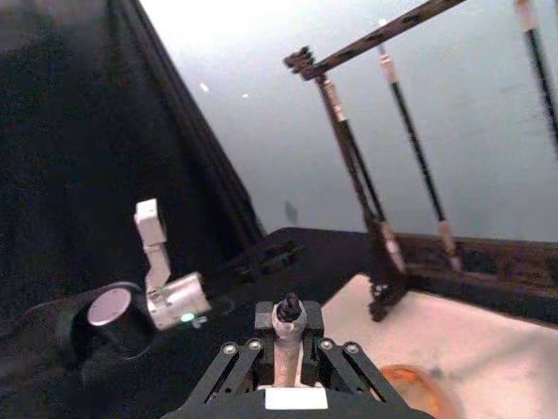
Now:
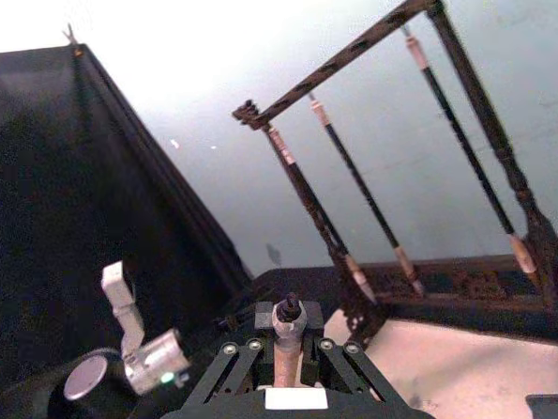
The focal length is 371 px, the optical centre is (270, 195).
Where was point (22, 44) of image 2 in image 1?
out of view
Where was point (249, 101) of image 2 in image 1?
[305, 49]
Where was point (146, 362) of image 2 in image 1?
[169, 300]
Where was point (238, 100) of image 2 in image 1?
[281, 47]
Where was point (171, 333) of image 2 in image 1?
[194, 275]
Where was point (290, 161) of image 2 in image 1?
[341, 117]
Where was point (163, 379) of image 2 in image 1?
[183, 318]
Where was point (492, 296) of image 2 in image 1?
[537, 283]
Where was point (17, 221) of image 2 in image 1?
[39, 146]
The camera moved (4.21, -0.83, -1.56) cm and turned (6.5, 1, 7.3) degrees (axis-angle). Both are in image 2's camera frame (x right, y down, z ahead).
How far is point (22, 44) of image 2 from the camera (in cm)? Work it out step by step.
In image 1: out of view, so can't triangulate
Depth ≈ 104.1 cm
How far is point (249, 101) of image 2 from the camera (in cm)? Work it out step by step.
In image 1: (305, 49)
Lens distortion: small
Without the rotation = (305, 49) rotated by (-6.5, -1, -7.3) degrees = (282, 93)
Shift in x = 282 - 249 = 33 px
Pixels from centre = 282 - 270 = 12 px
Depth = (focal length · move right - pixels from centre · move ahead) / shift = (371 · 4.21 - 12 · (-1.56)) / 33 = (1561.91 - (-18.72)) / 33 = 1580.63 / 33 = 47.9 cm
